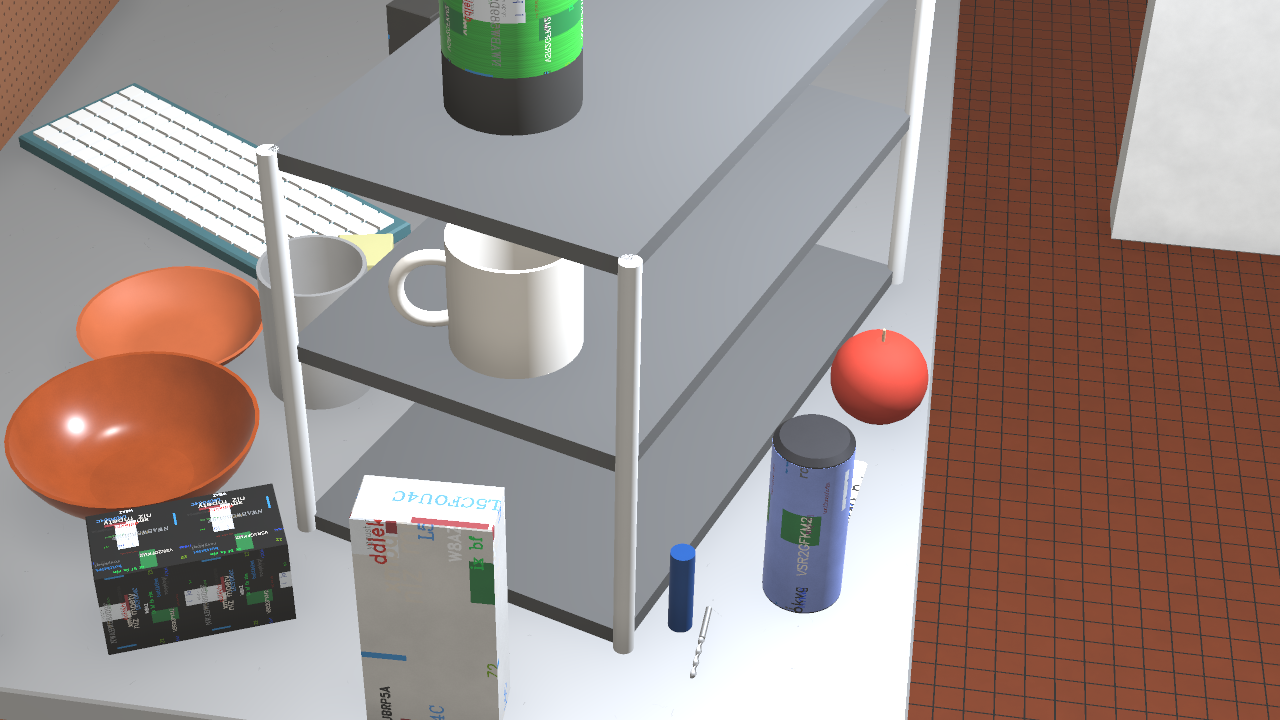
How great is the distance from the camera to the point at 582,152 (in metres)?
1.241

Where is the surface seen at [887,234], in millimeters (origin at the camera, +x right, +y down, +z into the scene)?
(209, -106, 1727)

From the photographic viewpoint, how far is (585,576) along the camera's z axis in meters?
1.366

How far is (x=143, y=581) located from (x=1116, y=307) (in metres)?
1.916

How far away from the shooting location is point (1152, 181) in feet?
9.781

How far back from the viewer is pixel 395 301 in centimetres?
129.8

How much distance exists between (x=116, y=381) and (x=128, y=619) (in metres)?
0.246

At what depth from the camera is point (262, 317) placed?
1503 mm

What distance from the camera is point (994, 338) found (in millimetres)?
2848

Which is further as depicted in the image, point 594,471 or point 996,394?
point 996,394

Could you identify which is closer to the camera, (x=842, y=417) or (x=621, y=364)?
(x=621, y=364)

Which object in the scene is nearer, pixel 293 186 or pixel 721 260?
pixel 721 260

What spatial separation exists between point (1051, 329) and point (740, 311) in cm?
159.0

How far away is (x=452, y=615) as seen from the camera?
1211 millimetres

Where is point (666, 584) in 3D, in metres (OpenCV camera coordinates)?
(0.018, 0.151, 1.374)

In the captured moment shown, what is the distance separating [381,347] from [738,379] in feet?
1.073

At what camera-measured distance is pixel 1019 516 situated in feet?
8.363
